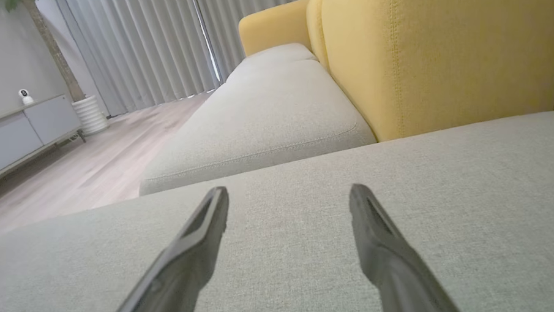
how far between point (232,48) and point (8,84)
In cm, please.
221.1 cm
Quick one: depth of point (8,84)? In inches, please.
106.1 in
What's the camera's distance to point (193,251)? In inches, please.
3.1 in
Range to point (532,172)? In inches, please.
11.2 in
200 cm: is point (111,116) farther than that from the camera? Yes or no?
Yes
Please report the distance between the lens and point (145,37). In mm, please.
3667 mm
